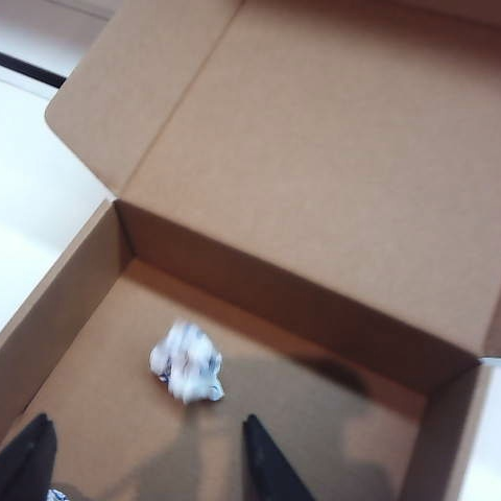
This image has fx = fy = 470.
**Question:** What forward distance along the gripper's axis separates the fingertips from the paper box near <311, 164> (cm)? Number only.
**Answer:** 18

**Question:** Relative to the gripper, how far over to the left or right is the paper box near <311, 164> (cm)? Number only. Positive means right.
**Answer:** +7

